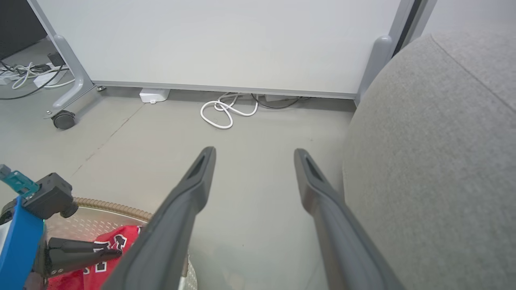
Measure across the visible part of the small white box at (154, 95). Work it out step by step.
True size ≈ 9.8 cm
Opposite edges: (140, 95), (167, 96)
Size in the image = √((167 - 140)² + (96 - 95)²) = 27 px
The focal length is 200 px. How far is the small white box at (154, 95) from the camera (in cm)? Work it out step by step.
Depth = focal length · true size / size in the image = 200 · 9.8 / 27 = 72.6 cm
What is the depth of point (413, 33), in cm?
45.0
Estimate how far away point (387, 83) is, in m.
0.237
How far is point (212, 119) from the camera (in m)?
0.651
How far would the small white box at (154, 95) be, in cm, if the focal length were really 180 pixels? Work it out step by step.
Depth = focal length · true size / size in the image = 180 · 9.8 / 27 = 65.3 cm
